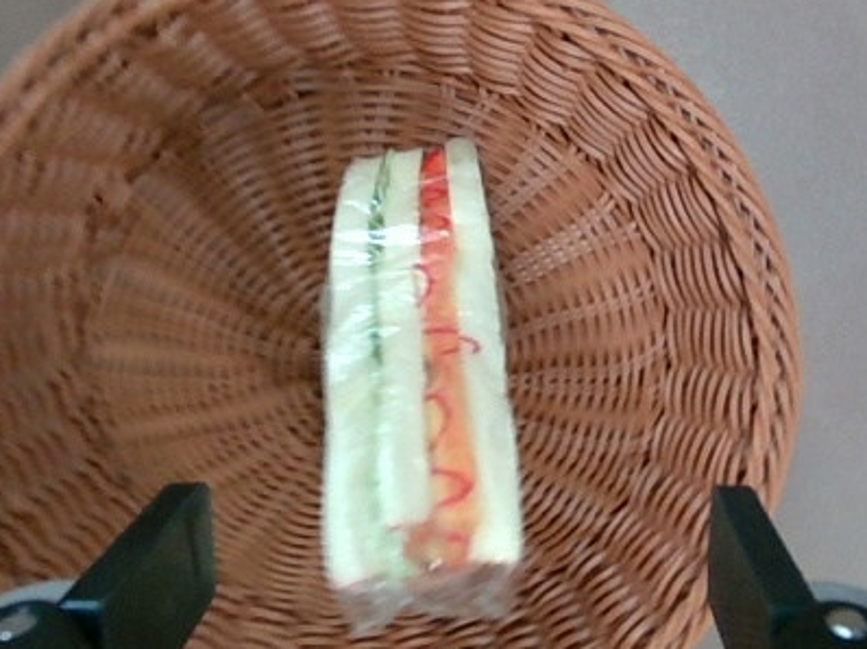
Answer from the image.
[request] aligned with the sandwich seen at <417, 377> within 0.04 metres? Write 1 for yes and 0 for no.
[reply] 1
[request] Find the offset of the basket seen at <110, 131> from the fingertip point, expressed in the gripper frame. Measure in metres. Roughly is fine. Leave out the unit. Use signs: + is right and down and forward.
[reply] -0.13, -0.06, 0.14
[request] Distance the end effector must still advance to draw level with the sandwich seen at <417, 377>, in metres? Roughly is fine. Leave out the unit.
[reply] 0.07
